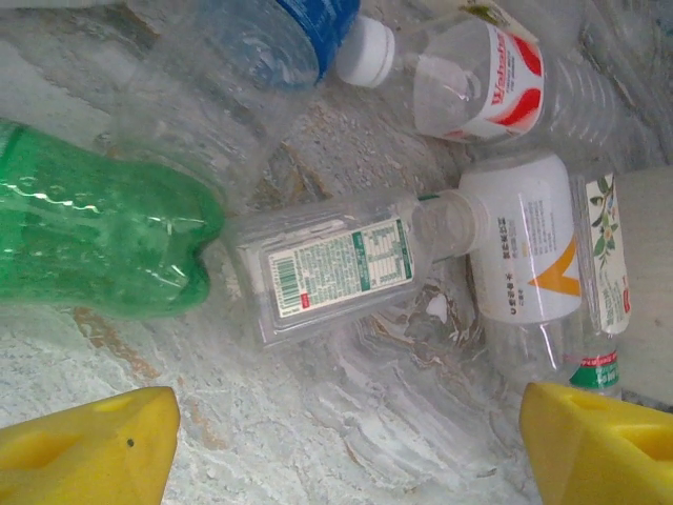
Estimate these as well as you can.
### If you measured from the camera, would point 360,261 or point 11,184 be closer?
point 11,184

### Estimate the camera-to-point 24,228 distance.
11.9 cm

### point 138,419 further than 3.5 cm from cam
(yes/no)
yes

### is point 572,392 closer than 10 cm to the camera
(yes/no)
yes

